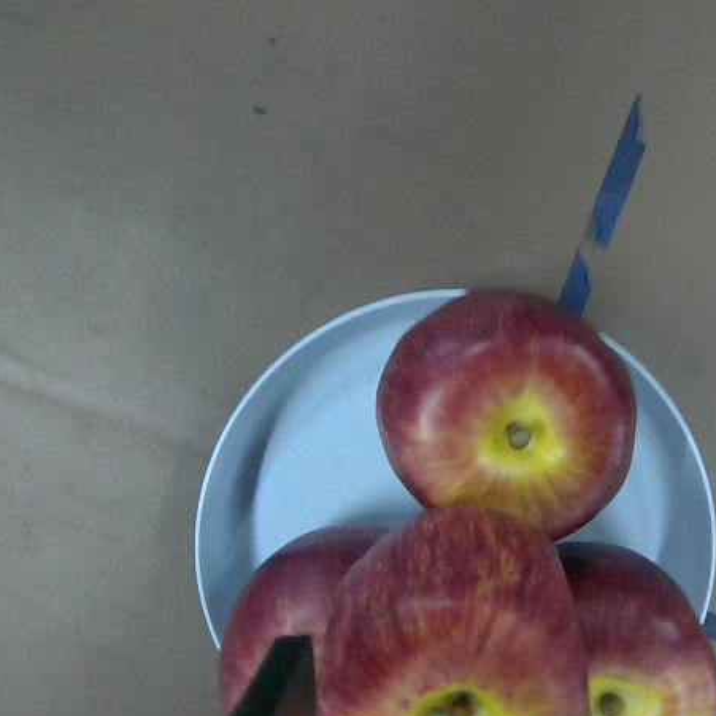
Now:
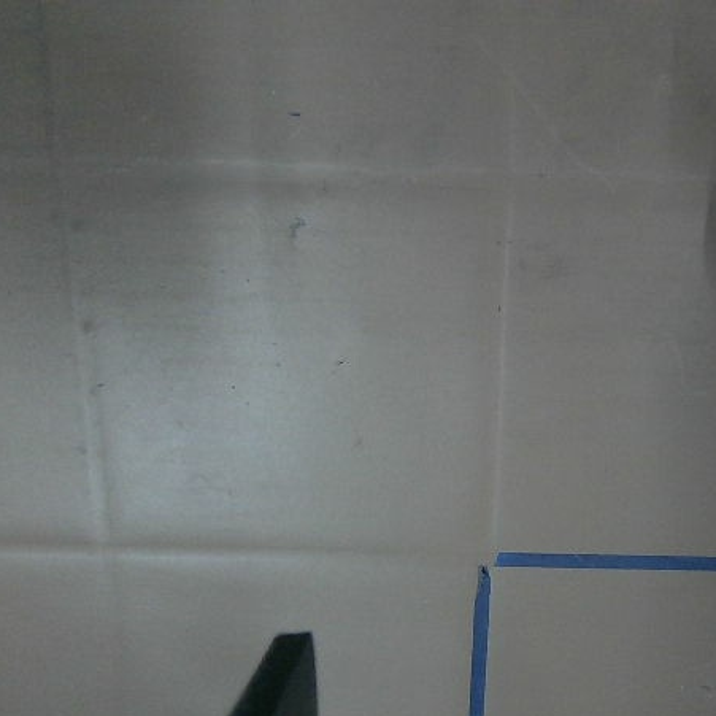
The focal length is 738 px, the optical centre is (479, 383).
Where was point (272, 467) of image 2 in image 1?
out of view
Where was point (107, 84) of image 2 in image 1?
out of view
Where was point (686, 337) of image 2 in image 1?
[107, 642]
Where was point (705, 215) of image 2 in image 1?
[170, 476]
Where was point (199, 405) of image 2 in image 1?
out of view
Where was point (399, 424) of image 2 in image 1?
out of view
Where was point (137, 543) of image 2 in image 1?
out of view
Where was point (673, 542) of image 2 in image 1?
out of view
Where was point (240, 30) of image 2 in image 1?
out of view
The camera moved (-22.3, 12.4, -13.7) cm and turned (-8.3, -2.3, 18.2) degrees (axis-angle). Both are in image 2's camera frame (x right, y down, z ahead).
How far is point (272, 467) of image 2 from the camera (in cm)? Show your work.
In image 1: out of view, so can't triangulate
Estimated depth ≈ 45.5 cm
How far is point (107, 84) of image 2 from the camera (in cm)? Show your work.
In image 1: out of view, so can't triangulate
Estimated depth ≈ 39.7 cm
